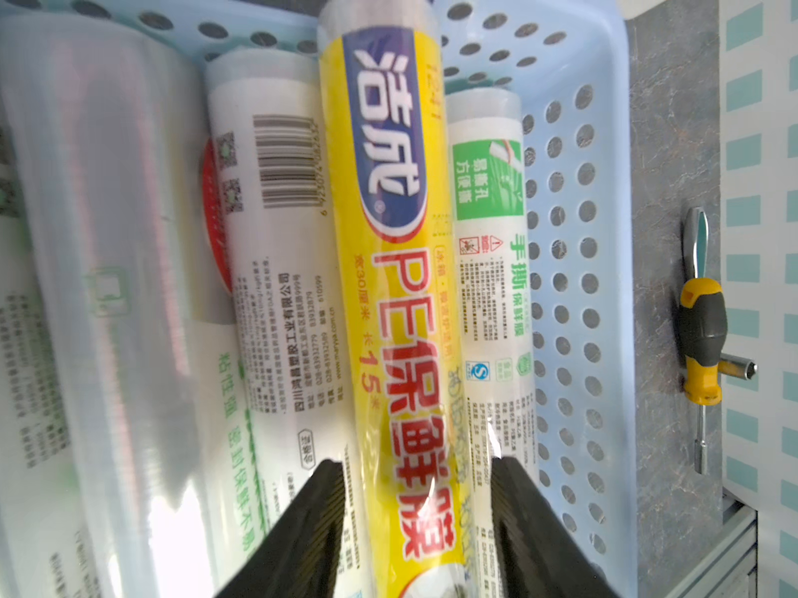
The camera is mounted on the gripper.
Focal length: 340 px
Question: how far should the hand go to the side and up or down to be in front of the perforated basket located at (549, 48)
a) right: 0.053 meters, then up: 0.108 meters b) left: 0.053 meters, then down: 0.108 meters c) left: 0.053 meters, then up: 0.108 meters d) right: 0.053 meters, then down: 0.108 meters
Answer: a)

Question: To grab the roll located at (99, 90), do I steer left or right?
a) right b) left
Answer: b)

Question: In the image seen by the wrist camera, must the arm shift upward or downward to aim at the roll located at (99, 90)?
a) up b) down
Answer: a)

Question: The roll located at (99, 90) — how far ahead of the fingertips along the approach axis?
a) 0.195 meters b) 0.044 meters c) 0.092 meters
Answer: b)

